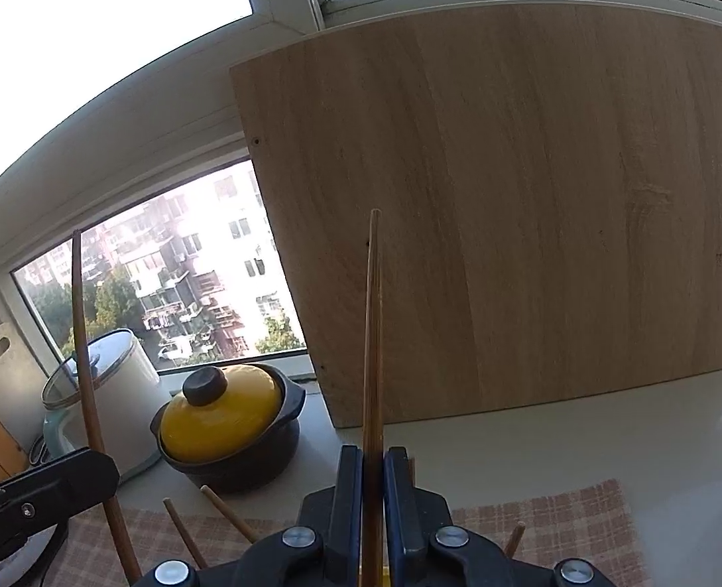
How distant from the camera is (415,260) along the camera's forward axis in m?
0.382

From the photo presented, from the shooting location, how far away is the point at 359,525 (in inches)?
3.14

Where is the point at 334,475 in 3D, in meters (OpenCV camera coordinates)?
(-0.029, 0.191, 0.400)

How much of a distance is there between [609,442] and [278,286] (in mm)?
453

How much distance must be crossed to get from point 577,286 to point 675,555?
271 mm

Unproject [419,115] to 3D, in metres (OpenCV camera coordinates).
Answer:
(0.050, -0.159, 0.334)

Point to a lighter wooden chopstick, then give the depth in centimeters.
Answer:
[372,339], 13.7 centimeters

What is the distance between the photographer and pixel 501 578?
0.059m

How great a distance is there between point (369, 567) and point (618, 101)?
0.405 metres

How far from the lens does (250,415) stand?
0.390 metres

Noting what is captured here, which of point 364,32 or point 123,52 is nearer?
point 364,32

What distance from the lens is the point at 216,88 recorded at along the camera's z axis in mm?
369

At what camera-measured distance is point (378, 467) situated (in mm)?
112

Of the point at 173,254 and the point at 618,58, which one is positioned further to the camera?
the point at 173,254

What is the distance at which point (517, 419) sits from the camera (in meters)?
0.406

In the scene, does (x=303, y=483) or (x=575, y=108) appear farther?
(x=303, y=483)

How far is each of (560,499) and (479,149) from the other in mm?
321

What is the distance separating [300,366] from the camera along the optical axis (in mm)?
566
